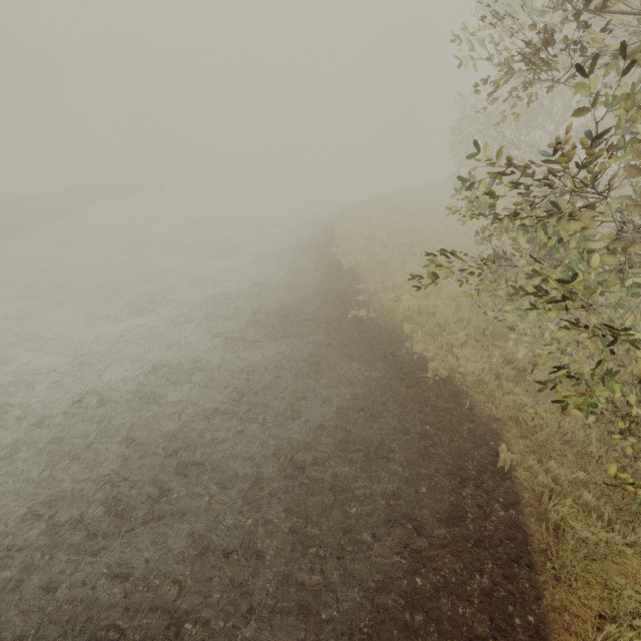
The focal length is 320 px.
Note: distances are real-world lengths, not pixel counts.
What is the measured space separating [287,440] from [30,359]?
7857 mm

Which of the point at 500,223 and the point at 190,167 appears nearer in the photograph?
the point at 500,223

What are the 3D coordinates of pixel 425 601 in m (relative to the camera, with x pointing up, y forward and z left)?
(-3.40, 3.88, -1.27)

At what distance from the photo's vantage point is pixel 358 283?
453 inches

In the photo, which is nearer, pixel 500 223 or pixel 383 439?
pixel 500 223

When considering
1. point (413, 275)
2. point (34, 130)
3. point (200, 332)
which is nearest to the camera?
point (413, 275)

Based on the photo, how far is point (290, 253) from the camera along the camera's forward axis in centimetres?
1464

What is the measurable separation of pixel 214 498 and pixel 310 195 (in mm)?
25445

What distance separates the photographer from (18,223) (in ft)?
72.9

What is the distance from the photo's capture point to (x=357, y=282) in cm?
1159

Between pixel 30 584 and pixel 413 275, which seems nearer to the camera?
pixel 413 275

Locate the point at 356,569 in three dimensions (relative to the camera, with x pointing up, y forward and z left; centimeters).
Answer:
(-326, 420, -47)

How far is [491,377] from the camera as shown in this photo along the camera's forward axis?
21.3 feet

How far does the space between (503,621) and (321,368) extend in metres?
5.08

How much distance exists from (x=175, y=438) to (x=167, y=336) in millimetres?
3990

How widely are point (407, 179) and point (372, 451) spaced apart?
3128 cm

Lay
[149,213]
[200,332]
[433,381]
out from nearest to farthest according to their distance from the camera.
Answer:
[433,381] < [200,332] < [149,213]

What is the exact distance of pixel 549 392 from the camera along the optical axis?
664cm

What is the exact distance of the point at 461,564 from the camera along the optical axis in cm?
418

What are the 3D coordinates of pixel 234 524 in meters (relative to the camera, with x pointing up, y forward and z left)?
(-3.03, 4.77, 1.27)

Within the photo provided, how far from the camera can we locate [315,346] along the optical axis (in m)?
8.46

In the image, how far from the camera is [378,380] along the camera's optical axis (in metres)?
7.23
